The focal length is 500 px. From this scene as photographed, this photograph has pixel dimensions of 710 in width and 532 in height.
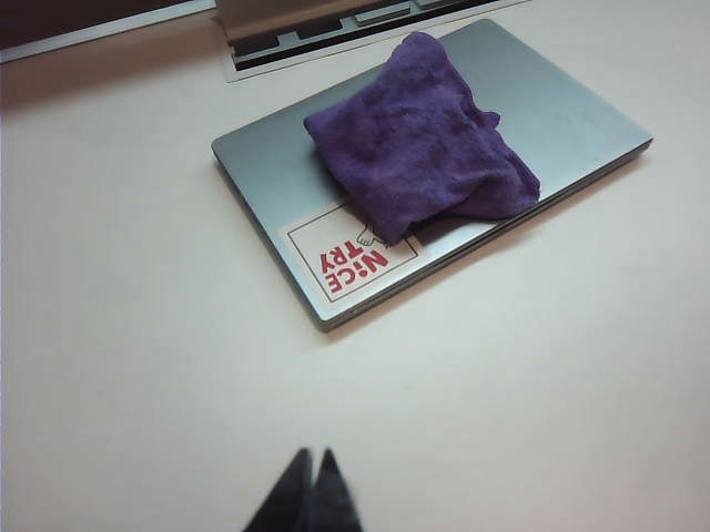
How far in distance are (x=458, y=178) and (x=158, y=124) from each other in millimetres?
335

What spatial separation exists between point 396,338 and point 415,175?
12.2cm

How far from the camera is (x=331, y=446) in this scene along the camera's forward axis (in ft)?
1.094

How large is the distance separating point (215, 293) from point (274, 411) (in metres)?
0.115

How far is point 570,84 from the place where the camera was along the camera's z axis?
47.8 cm

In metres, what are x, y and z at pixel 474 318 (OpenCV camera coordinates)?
(0.082, 0.038, 0.374)

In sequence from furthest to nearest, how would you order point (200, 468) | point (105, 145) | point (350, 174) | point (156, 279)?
point (105, 145)
point (156, 279)
point (350, 174)
point (200, 468)

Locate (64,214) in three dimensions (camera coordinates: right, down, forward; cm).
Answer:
(-28.0, -4.9, 47.3)

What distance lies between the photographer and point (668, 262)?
0.385m

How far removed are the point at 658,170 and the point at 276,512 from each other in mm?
462

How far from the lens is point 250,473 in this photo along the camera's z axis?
328mm

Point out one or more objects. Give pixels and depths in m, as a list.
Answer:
- rag [421, 141]: 0.385 m
- laptop [566, 111]: 0.458 m

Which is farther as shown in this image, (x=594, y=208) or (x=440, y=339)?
(x=594, y=208)

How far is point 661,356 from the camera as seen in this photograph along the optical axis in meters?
0.346

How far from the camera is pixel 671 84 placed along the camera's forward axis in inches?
19.40

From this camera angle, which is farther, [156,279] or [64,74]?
[64,74]

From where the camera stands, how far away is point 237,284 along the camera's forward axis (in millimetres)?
411

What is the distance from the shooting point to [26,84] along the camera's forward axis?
1.965 feet
